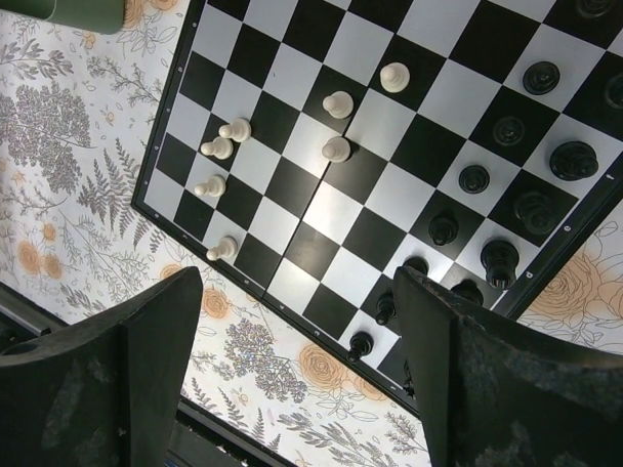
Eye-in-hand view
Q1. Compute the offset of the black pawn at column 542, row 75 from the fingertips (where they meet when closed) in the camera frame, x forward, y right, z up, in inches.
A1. (1.4, 4.5, 3.5)

